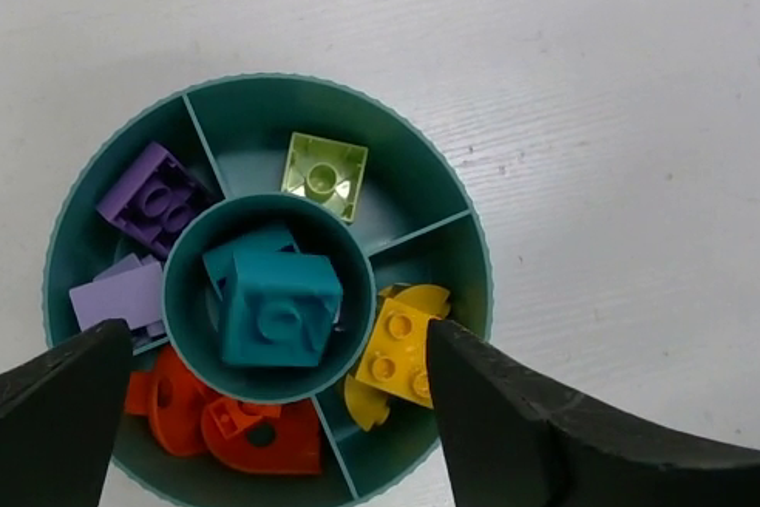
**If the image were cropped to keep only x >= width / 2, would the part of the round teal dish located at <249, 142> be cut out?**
Yes.

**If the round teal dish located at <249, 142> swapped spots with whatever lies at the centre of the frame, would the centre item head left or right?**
Left.

